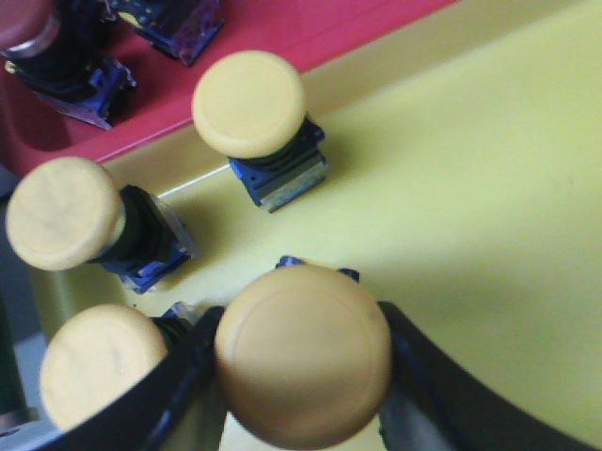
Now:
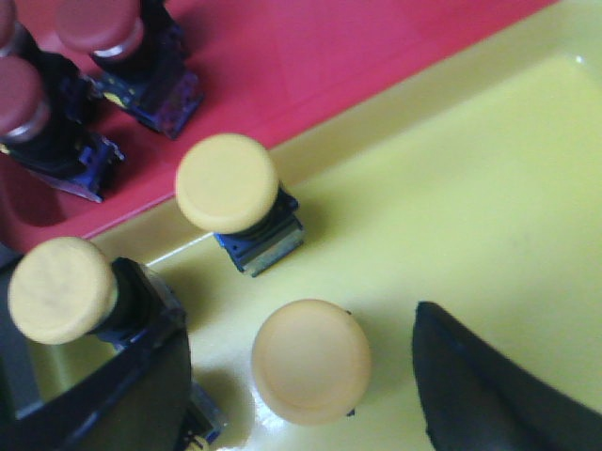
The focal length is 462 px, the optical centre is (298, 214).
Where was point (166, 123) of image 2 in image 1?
[183, 48]
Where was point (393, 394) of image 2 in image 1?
hidden
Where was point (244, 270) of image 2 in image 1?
[261, 204]
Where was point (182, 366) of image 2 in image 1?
on the gripper
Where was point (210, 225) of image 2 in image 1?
[228, 149]
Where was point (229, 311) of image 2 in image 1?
[244, 248]
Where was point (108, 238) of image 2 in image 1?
[117, 164]
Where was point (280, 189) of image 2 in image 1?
[306, 116]
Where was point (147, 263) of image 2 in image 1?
[158, 194]
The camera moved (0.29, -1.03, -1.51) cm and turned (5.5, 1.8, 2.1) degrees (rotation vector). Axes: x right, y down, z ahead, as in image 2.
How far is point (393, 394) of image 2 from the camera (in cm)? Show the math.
Match in image 1: hidden, so can't triangulate
Estimated depth ≈ 21.0 cm
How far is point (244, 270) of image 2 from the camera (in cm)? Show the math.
Match in image 1: (261, 204)
Lens distortion: small
Without the rotation = (261, 204) rotated by (-5.5, -1.8, -2.1) degrees = (247, 250)
Parallax in y = 250 - 270 = -20 px
Pixels from centre = 250 - 214 = 36 px
Depth = (focal length · move down - pixels from centre · move ahead) / parallax = (462 · (-1.03) - 36 · (-1.51)) / (-20) = (-475.86 - (-54.36)) / (-20) = -421.5 / (-20) = 21.1 cm
